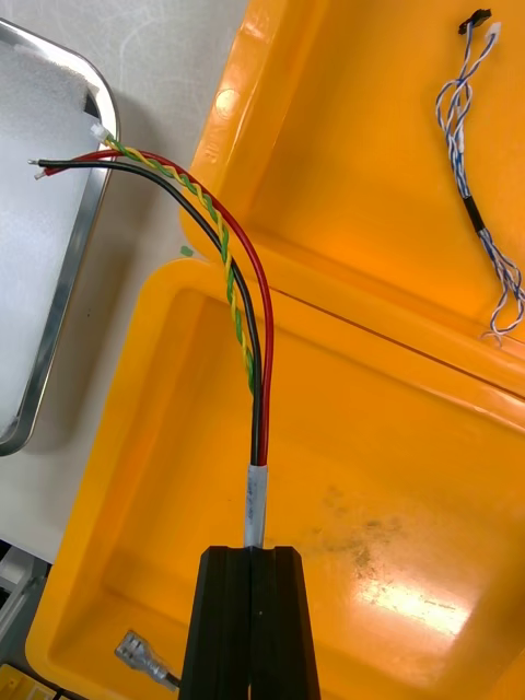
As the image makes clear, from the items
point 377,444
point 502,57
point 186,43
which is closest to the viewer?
point 502,57

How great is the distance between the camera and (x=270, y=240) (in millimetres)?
250

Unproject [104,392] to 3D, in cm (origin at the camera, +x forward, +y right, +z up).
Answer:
(30.2, -10.4, -3.0)

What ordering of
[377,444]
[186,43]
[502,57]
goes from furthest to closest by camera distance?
[377,444], [186,43], [502,57]

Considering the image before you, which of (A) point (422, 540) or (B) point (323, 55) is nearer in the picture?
(B) point (323, 55)

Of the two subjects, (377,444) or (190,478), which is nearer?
(377,444)

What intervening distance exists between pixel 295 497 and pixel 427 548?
0.096 m

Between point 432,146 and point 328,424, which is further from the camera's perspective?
point 328,424

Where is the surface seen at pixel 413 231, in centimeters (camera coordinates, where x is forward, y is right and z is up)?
(24.2, 9.0, 6.7)

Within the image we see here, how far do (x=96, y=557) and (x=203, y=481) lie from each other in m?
0.090

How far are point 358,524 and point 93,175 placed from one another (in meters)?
0.274

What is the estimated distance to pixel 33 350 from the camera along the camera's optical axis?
29.4 centimetres

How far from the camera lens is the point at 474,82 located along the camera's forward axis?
21.9 cm

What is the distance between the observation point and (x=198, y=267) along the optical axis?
0.201 meters

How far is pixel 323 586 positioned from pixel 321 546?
3.5cm

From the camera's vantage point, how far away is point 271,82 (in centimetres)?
19.1

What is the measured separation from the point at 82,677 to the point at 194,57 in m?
0.396

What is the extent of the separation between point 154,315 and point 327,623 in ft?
0.879

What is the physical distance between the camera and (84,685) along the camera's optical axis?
28.7 cm

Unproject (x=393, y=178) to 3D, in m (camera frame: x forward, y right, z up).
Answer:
(0.237, 0.077, 0.094)

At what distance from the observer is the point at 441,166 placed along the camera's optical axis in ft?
0.759

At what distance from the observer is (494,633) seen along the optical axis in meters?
0.302

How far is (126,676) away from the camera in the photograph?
0.297 meters
